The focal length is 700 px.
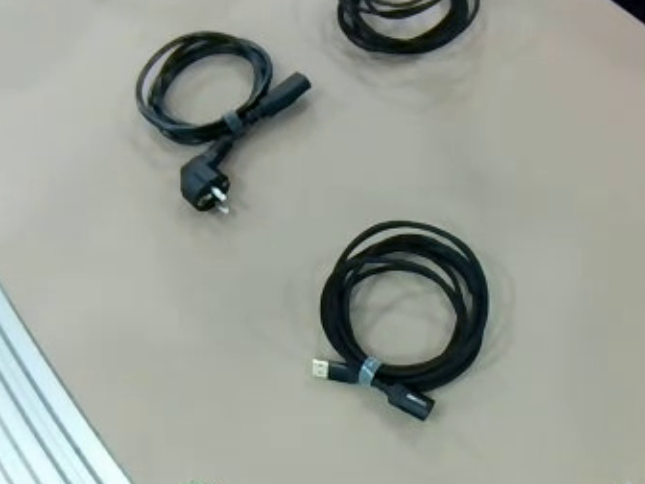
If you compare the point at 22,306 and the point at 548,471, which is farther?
the point at 22,306

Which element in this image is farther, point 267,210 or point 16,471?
point 16,471

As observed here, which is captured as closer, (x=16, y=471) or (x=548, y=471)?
(x=548, y=471)

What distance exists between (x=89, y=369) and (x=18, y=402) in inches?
9.01

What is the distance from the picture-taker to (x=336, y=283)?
1.725ft

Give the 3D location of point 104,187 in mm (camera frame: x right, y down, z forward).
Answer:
(-200, -53, 626)

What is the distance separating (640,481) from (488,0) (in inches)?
17.66

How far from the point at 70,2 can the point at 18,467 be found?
20.33 inches

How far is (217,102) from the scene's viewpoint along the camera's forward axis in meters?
0.638

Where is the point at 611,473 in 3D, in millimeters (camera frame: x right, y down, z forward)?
(205, 163, 450)

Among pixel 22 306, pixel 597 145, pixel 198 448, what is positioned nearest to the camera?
pixel 198 448

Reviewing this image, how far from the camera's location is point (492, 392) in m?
0.490

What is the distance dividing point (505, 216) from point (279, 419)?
0.776ft

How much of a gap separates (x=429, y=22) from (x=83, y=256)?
378mm

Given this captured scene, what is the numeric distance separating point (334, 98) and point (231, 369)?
0.825ft

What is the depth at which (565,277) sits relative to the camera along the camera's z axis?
0.513m

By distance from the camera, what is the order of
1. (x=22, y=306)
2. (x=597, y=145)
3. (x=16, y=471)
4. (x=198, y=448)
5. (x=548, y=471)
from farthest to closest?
(x=16, y=471) → (x=22, y=306) → (x=597, y=145) → (x=198, y=448) → (x=548, y=471)

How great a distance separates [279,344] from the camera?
1.754ft

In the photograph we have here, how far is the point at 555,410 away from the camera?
47.6cm

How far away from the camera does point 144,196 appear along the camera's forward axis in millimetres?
612

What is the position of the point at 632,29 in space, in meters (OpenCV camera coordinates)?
(0.282, -0.205, 0.593)

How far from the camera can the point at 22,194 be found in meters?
0.645

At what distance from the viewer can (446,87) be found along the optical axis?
0.600 m
